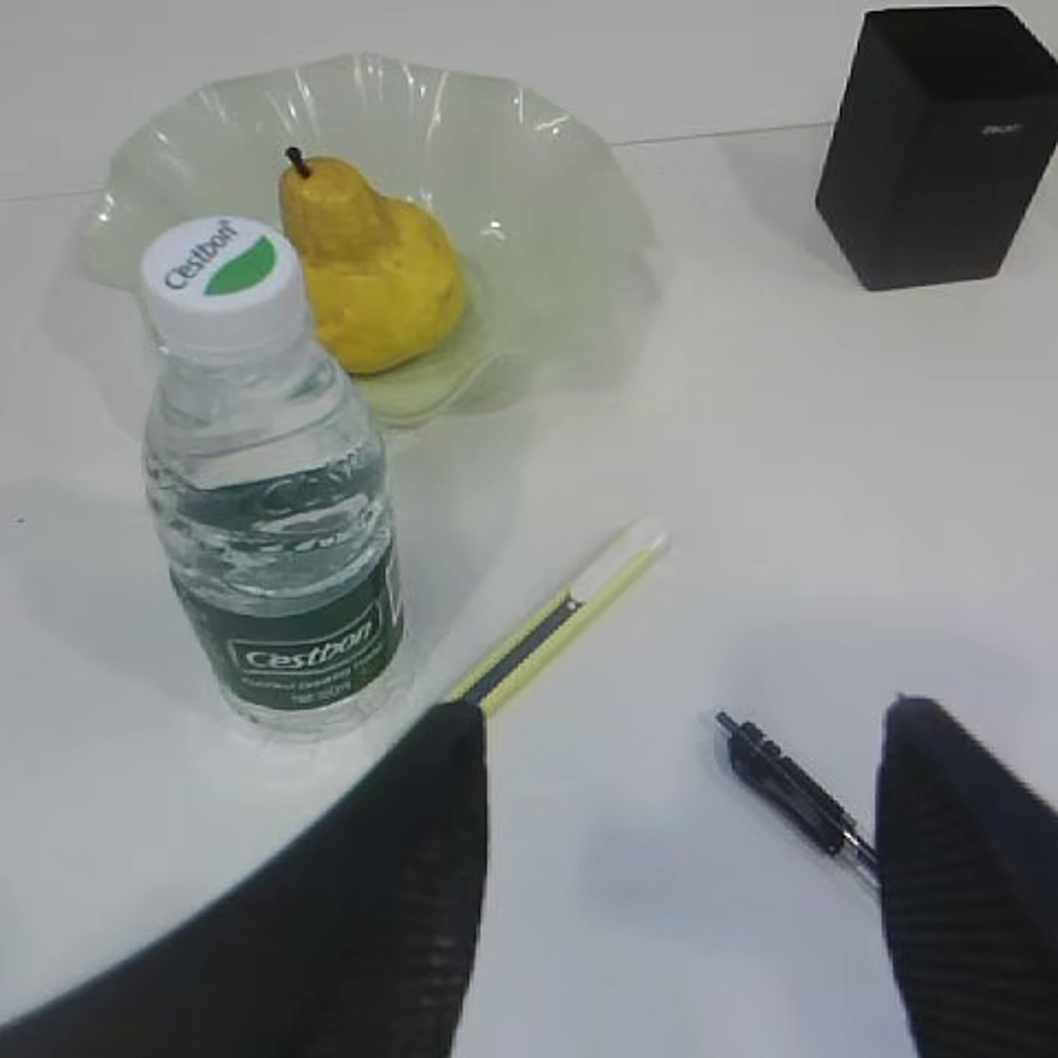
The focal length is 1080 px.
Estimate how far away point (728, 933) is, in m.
0.331
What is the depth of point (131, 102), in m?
0.552
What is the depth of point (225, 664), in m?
0.310
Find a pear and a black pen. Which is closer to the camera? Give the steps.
Pear: pixel (378, 265), depth ≈ 41.1 cm
Black pen: pixel (794, 794), depth ≈ 35.2 cm
Comparison: 35.2 < 41.1
Closer: black pen
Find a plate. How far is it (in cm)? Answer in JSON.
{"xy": [554, 177], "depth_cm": 49.0}
